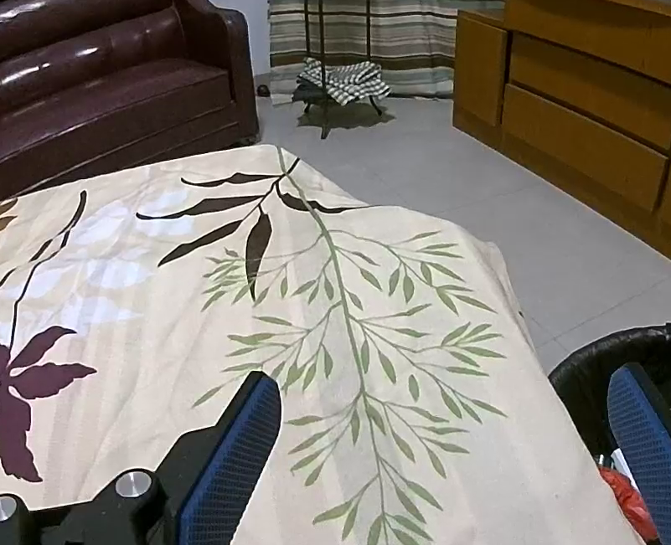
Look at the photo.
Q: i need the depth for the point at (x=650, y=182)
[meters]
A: That's 1.193 meters.
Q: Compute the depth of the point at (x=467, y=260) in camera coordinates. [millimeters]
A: Somewhere near 349 millimeters.
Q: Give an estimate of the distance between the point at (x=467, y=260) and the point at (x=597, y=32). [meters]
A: Roughly 1.186 meters in a straight line.
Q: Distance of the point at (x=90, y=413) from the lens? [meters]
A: Maybe 0.265 meters.
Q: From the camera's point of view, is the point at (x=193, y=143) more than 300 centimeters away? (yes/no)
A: No.
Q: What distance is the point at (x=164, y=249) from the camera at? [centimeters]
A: 39.8 centimeters from the camera.
